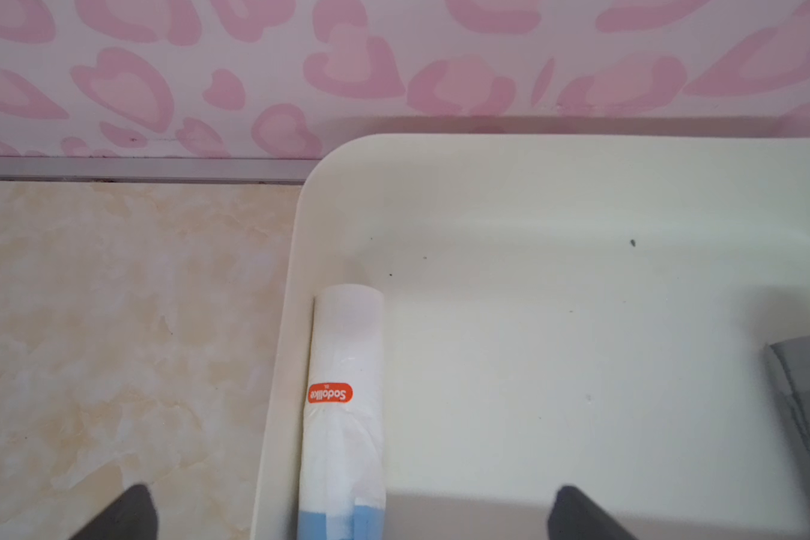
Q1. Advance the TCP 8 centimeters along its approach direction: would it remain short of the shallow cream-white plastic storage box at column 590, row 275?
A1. Yes

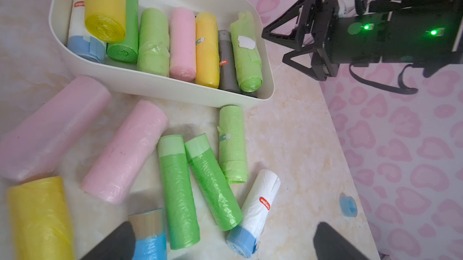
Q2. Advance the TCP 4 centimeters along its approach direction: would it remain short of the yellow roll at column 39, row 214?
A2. Yes

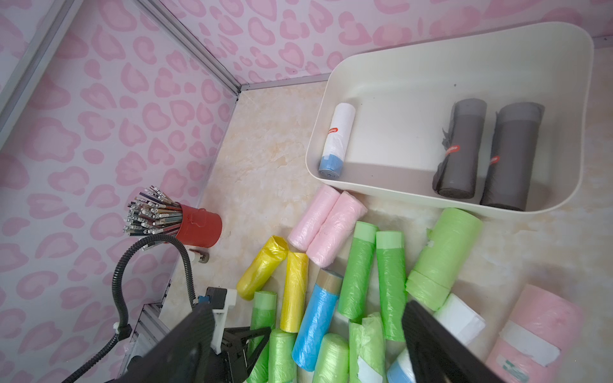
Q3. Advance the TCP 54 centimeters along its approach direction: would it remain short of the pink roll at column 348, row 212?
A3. No

